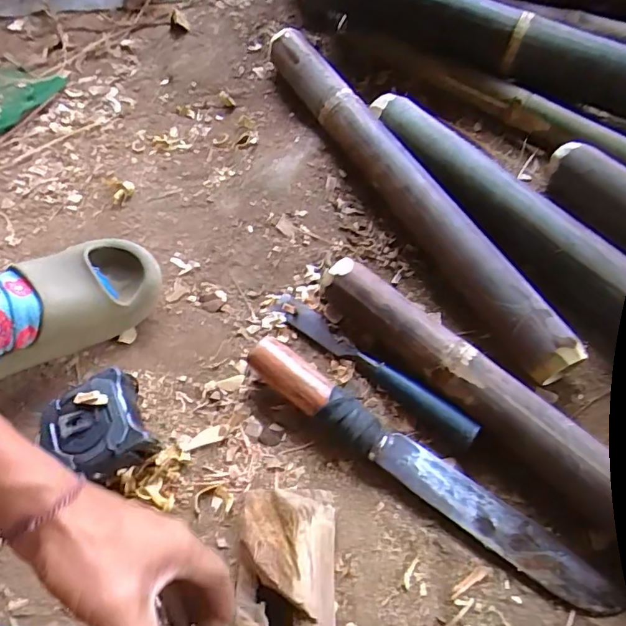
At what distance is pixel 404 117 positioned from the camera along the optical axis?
601 mm

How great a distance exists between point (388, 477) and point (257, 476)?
110mm

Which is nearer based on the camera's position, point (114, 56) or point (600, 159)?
point (600, 159)

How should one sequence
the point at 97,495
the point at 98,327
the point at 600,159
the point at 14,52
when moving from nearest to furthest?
the point at 97,495
the point at 98,327
the point at 600,159
the point at 14,52

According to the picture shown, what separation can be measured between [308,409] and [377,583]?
142mm

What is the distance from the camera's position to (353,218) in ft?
1.873

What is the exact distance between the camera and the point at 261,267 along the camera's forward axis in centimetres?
53.5

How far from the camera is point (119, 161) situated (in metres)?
0.623

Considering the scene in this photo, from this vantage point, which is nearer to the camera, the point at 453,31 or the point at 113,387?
the point at 113,387

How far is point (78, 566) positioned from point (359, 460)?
0.240 meters

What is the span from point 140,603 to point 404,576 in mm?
213

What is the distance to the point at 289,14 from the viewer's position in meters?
0.779

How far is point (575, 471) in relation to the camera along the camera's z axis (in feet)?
1.245

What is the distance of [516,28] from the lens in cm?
60.4

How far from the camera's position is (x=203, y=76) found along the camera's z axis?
27.80 inches

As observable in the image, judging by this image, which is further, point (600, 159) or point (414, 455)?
point (600, 159)

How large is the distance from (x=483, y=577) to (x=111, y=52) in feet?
2.668

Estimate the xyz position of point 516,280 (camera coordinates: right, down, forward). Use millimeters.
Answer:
(188, -30, 460)

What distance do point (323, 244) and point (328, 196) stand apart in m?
0.070

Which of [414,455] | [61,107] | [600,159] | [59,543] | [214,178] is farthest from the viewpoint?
[61,107]

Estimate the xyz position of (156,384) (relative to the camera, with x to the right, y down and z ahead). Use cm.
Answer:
(-14.8, 6.7, 46.9)

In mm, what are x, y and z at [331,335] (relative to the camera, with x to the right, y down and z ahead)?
(18, 21, 481)

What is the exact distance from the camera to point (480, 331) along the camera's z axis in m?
0.489
